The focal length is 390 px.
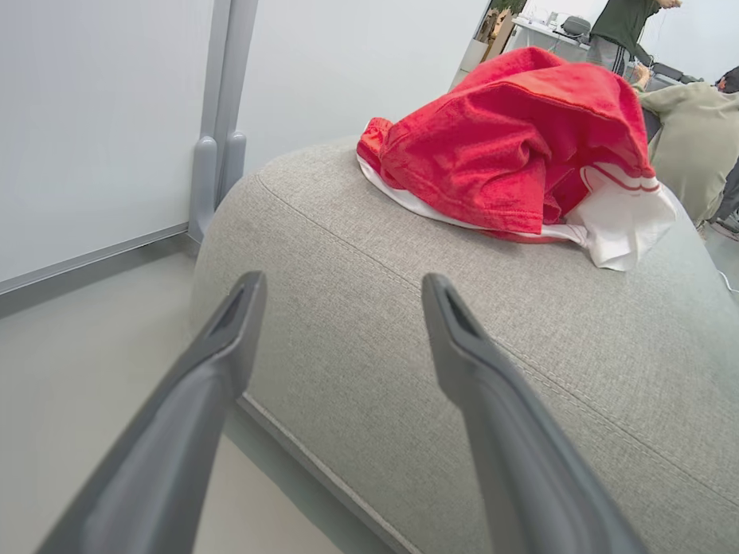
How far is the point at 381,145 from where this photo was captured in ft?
1.228

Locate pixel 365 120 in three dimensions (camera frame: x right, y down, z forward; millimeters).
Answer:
(-10, -398, 977)

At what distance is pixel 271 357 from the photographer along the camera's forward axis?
361mm

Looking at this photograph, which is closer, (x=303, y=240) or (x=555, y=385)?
(x=555, y=385)

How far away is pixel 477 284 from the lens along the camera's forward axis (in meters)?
0.310

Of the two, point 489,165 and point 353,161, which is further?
point 353,161

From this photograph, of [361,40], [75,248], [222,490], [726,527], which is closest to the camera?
[726,527]

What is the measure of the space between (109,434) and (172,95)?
0.440 metres

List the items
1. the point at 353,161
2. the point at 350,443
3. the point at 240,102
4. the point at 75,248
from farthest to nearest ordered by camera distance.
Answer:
the point at 240,102
the point at 75,248
the point at 353,161
the point at 350,443

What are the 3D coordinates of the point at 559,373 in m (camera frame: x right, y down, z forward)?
(0.130, 0.066, 0.281)

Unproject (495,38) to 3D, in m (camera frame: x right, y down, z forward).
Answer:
(1.315, -2.486, 4.050)

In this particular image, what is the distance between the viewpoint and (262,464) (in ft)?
1.556

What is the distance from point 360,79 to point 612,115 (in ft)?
2.227

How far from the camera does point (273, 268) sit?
0.334 m

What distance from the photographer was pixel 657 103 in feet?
5.755

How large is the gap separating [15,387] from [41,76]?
14.04 inches

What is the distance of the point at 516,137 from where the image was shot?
303mm

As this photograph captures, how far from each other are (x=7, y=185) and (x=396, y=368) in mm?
461

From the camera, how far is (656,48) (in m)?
2.845

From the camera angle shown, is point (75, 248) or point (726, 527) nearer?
point (726, 527)

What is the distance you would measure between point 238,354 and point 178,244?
2.366ft

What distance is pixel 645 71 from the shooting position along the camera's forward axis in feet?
8.732

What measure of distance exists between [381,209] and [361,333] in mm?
110
